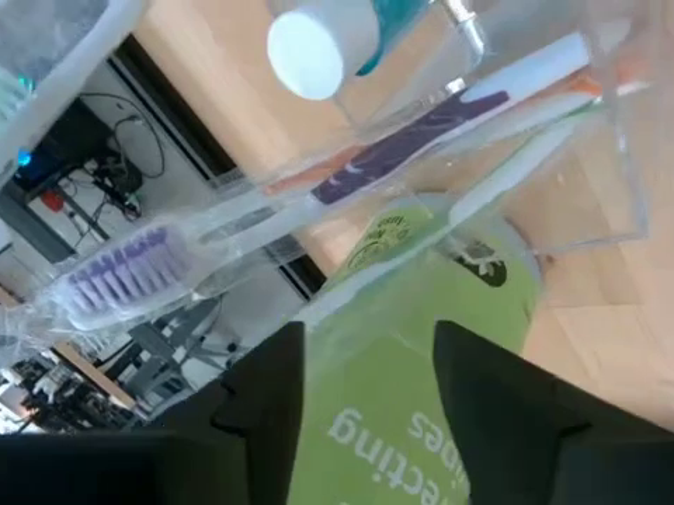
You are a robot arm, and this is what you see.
est. distance the point at <625, 247> to the point at <638, 225> (inches):
0.6
distance between the point at <507, 392> and the point at <73, 396> (inches):
107.7
direct distance the point at <7, 218>–the point at <181, 42> (inches):
89.4
